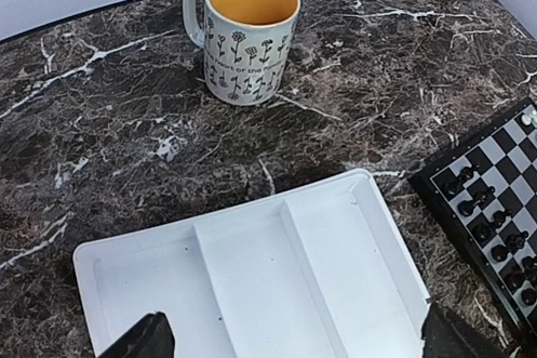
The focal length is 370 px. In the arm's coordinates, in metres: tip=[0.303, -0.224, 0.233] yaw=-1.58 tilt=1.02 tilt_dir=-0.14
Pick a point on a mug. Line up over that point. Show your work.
Mug: pixel (250, 5)
Spot straight below the gripper: (244, 348)
Gap right in the image: about -0.019 m
Gap up in the image: about 0.313 m
Image right, in the arm's axes = (cos(yaw), sin(yaw)) = (cos(-1.58), sin(-1.58)) = (-0.009, -1.000)
Image up, in the arm's axes = (-sin(yaw), cos(yaw)) = (1.000, -0.009)
Move = gap right * image right + gap up * image up = -0.019 * (-0.009, -1.000) + 0.313 * (1.000, -0.009) = (0.313, 0.016) m
Target = tip + move = (0.303, -0.224) + (0.313, 0.016) = (0.616, -0.208) m
Distance to move = sqrt(0.313^2 + 0.016^2) = 0.313 m
Lined up already (within 0.02 m)? 0.313 >= 0.02, so no
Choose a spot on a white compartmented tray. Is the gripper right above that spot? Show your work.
White compartmented tray: pixel (291, 291)
Spot straight below the gripper: (244, 348)
Gap right in the image: about 0.040 m
Gap up in the image: about 0.052 m
Image right, in the arm's axes = (cos(yaw), sin(yaw)) = (cos(-1.58), sin(-1.58)) = (-0.009, -1.000)
Image up, in the arm's axes = (-sin(yaw), cos(yaw)) = (1.000, -0.009)
Move = gap right * image right + gap up * image up = 0.040 * (-0.009, -1.000) + 0.052 * (1.000, -0.009) = (0.052, -0.040) m
Target = tip + move = (0.303, -0.224) + (0.052, -0.040) = (0.355, -0.264) m
Distance to move = sqrt(0.052^2 + (-0.040)^2) = 0.066 m
Lined up (within 0.02 m)? 0.066 >= 0.02, so no
